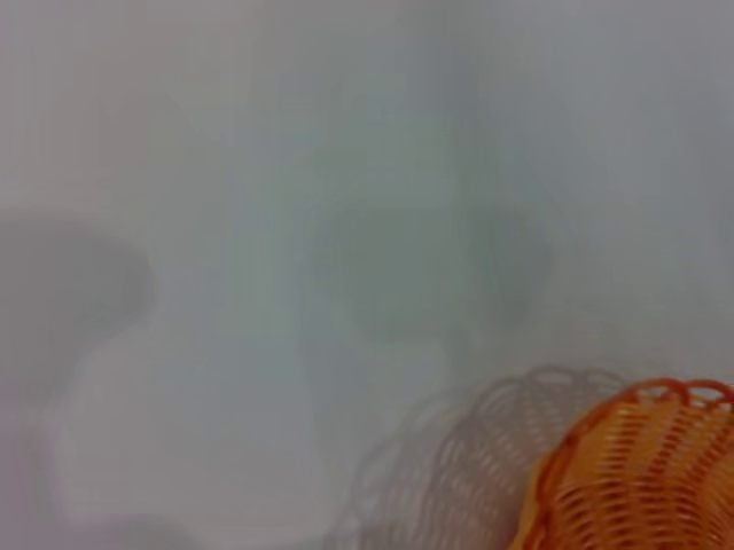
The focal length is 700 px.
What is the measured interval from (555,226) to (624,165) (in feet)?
0.231

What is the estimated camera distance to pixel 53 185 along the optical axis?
0.200 meters

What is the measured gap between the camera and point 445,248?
27.4 cm

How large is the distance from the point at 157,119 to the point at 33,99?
36mm

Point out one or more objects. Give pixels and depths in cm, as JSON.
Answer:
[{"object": "basket", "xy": [642, 470], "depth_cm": 25.9}]

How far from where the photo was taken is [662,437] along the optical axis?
0.847 feet

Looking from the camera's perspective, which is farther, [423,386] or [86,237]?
[423,386]

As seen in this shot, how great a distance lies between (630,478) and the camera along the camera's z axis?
256mm

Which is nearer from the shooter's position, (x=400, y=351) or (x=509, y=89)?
(x=400, y=351)

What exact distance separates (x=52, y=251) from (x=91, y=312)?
20mm

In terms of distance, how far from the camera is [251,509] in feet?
0.668

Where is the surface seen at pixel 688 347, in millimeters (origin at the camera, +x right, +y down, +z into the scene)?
(158, 34, 338)

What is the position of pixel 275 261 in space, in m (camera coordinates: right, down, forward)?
(-0.028, -0.005, 0.232)

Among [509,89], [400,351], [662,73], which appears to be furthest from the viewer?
[662,73]

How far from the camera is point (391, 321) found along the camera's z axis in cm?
25.0

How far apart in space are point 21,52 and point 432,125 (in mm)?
154

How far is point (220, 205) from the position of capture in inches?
8.93

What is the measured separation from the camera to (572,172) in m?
0.331
